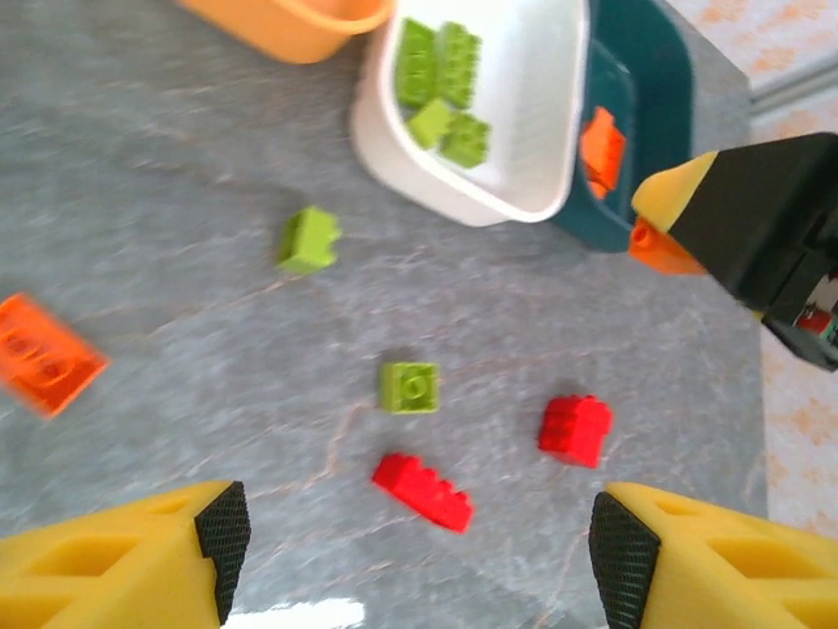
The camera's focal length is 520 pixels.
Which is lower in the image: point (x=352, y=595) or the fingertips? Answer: In the image, point (x=352, y=595) appears lower than the fingertips.
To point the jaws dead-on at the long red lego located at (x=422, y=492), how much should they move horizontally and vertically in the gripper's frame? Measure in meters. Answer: Go 0.002m to the right and 0.165m down.
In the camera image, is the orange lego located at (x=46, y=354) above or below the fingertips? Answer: In the camera image, the orange lego located at (x=46, y=354) is above the fingertips.
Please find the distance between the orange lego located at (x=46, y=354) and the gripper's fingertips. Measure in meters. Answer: Something like 0.211m.
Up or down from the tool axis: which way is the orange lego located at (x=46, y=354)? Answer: It's down in the gripper's frame.
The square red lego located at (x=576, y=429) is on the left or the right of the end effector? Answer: Easy: right.
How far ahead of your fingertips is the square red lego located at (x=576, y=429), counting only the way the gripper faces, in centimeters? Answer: 25.8cm from the fingertips.
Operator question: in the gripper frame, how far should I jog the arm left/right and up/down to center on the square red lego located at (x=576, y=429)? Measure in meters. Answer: It's 0.124m to the right and 0.184m down.
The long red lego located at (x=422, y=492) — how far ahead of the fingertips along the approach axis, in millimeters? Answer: 170mm ahead.
